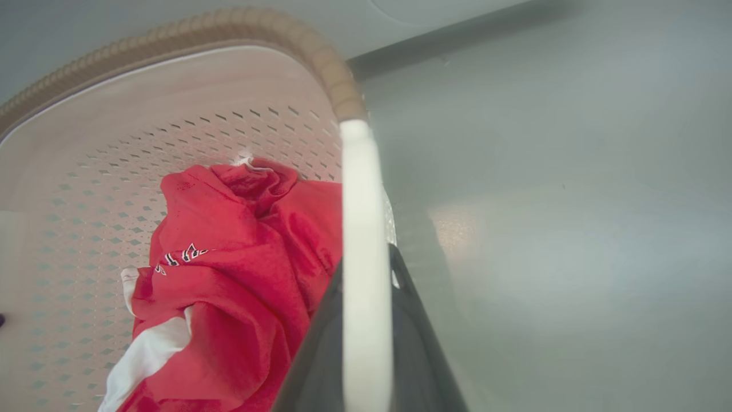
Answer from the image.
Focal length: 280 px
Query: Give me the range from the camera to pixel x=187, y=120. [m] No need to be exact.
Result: Depth: 0.17 m.
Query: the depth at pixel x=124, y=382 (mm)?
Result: It's 140 mm away.
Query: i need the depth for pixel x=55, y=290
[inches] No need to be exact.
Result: 7 in or so.
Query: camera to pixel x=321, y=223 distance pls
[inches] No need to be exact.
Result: The depth is 7 in.
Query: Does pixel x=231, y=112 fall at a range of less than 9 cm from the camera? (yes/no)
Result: No.
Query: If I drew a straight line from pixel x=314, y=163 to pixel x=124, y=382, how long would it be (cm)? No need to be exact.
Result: It comes to 16 cm.
